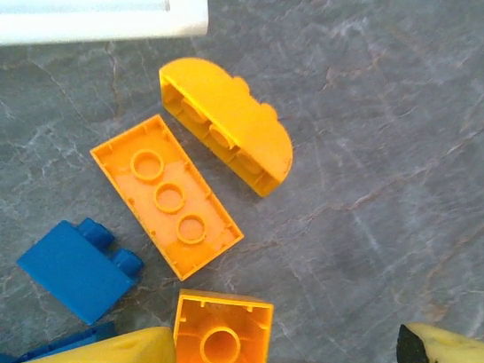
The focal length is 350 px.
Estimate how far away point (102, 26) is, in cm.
12.9
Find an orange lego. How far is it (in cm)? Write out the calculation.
Location: (151, 170)
Opposite edges: (124, 133), (212, 259)
Apparent size = sqrt((212 - 124)^2 + (259 - 133)^2) = 154 px
Real size: about 6.3 cm
Depth = focal length * real size / apparent size = 350 * 6.3 / 154 = 14.3 cm
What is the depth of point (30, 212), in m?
0.14
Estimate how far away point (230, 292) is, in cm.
15.8
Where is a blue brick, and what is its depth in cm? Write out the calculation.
Location: (72, 262)
Opposite edges: (47, 233), (118, 297)
Apparent size = sqrt((118 - 47)^2 + (297 - 233)^2) = 96 px
Real size: about 3.1 cm
Depth = focal length * real size / apparent size = 350 * 3.1 / 96 = 11.3 cm
